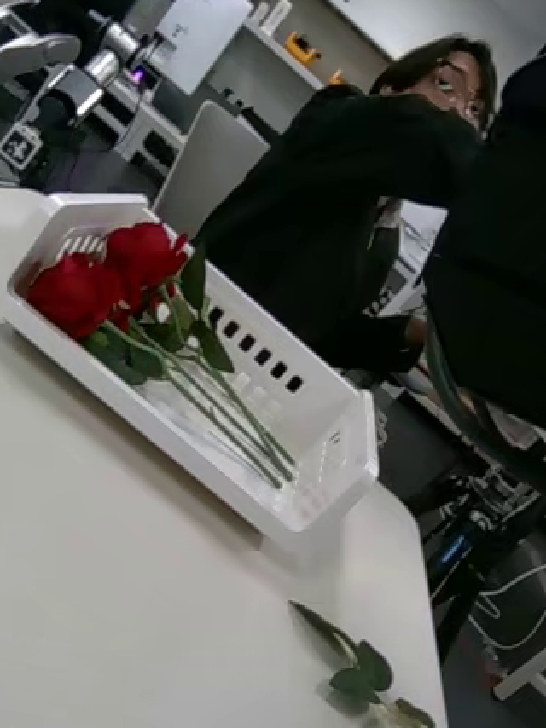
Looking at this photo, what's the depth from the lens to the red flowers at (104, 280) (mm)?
Looks like 599 millimeters.
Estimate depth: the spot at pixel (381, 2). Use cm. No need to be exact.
Depth: 537 centimeters.
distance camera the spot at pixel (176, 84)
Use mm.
It's roughly 2766 millimeters from the lens.
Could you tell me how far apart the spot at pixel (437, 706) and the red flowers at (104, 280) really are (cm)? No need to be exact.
It comes to 49 centimeters.
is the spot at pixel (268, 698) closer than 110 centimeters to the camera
Yes
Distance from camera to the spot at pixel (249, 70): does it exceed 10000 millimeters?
No
